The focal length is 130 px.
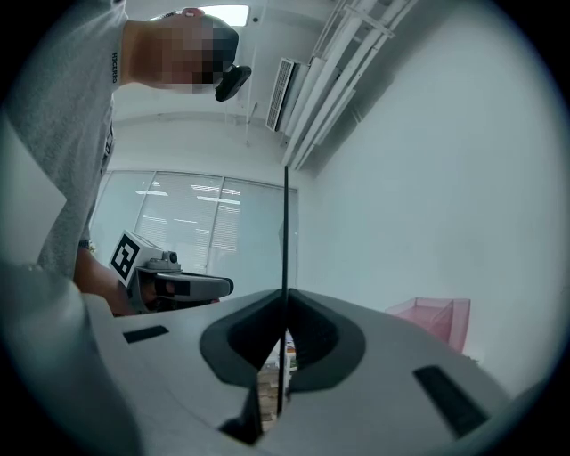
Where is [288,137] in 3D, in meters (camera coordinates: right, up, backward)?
(0.047, 1.484, -2.053)

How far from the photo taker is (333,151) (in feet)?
5.312

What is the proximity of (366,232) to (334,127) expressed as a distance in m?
1.588

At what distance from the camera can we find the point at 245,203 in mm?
1685

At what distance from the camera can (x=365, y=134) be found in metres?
1.052

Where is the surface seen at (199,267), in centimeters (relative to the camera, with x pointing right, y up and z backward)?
(-96.6, -48.3, -134.2)

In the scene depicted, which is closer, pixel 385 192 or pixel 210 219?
pixel 385 192

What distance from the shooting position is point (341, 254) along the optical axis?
1.255 m

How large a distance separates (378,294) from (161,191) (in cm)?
257.0

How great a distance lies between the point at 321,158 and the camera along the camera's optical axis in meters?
1.961

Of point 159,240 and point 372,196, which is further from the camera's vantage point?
point 159,240

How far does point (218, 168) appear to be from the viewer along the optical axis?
1.705 m

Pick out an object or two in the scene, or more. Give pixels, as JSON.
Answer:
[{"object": "notebook", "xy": [286, 223]}]

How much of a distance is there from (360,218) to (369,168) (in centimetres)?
45.0

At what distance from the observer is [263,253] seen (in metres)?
1.583

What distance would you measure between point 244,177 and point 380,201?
161.5 cm

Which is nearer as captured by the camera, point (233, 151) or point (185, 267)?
point (185, 267)

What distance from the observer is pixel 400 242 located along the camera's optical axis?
699 millimetres
